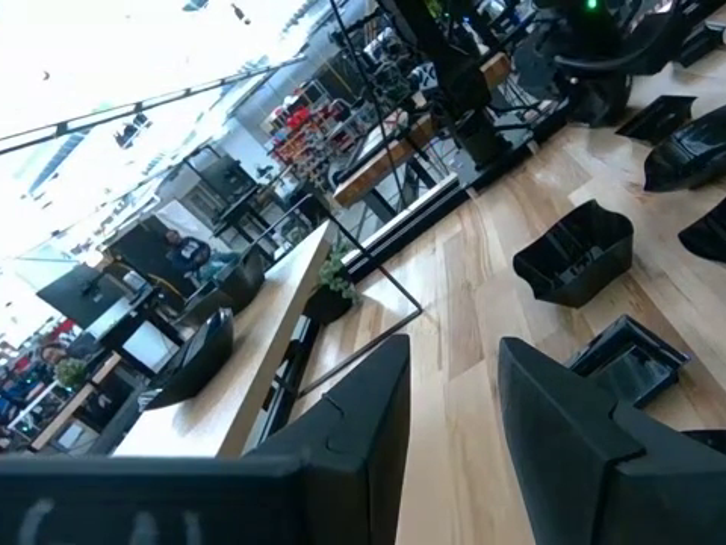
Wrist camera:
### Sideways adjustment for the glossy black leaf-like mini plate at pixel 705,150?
234mm right

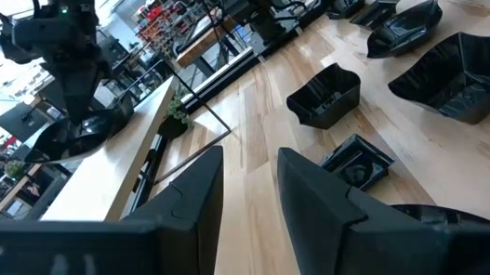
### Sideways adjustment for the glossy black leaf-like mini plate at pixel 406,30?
237mm right

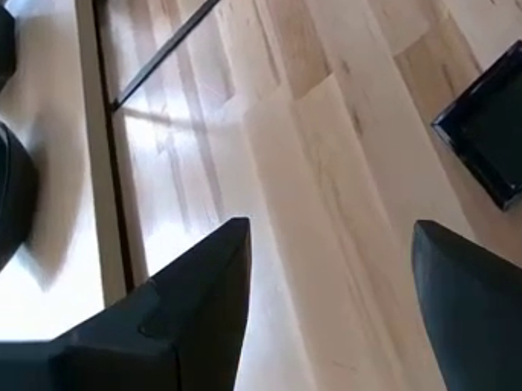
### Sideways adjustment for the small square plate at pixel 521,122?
108mm right

